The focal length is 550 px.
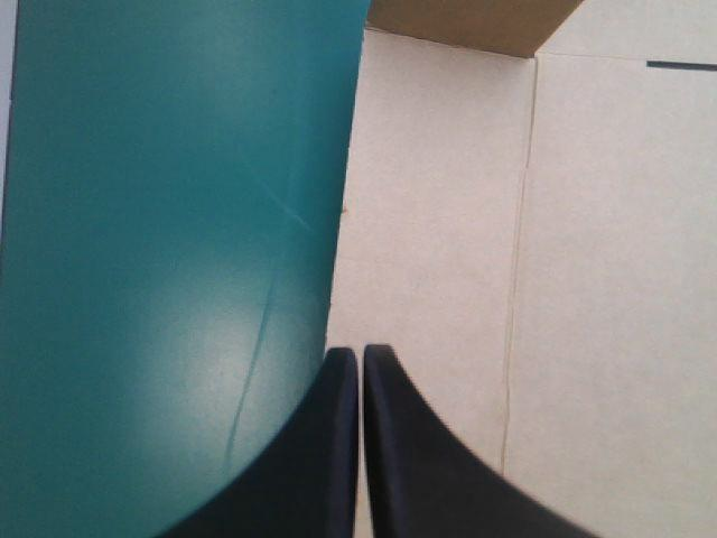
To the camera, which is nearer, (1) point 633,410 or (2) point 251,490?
(2) point 251,490

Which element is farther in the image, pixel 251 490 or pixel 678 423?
pixel 678 423

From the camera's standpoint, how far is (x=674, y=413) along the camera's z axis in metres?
0.282

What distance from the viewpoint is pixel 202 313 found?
334mm

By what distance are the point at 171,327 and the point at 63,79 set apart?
0.180 meters

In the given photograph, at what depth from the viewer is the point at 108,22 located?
365 millimetres

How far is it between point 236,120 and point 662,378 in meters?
0.277

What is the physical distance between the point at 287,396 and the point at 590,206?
0.653 ft

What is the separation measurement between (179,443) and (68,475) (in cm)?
7.3

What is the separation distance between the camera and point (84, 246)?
350 mm

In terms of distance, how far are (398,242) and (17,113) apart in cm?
26.4

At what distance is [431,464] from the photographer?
7.4 cm

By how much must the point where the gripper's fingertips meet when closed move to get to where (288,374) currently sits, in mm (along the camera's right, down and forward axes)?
(-40, 46, 201)

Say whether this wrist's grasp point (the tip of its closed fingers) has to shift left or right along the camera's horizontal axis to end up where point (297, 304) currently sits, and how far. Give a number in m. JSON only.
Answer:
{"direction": "left", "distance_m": 0.035}

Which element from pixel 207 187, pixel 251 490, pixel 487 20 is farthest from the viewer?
pixel 207 187

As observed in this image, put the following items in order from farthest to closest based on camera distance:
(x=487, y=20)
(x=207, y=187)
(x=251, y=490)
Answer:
(x=207, y=187)
(x=487, y=20)
(x=251, y=490)

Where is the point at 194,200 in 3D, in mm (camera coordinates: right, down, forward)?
(-99, -25, 342)

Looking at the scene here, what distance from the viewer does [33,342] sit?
349mm

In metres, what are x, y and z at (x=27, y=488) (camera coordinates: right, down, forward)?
(-0.198, 0.150, 0.340)

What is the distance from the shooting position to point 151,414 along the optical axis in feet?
1.089

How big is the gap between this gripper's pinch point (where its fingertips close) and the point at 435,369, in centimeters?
19.3

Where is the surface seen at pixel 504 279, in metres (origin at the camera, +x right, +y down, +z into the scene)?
(0.082, 0.021, 0.304)

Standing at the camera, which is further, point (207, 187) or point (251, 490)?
point (207, 187)

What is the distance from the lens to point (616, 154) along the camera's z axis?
302mm

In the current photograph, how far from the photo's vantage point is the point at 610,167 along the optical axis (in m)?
0.302

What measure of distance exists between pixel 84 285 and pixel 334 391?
301mm

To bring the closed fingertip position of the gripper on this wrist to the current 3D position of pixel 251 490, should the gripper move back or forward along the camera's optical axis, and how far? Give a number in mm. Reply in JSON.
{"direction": "back", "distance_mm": 52}
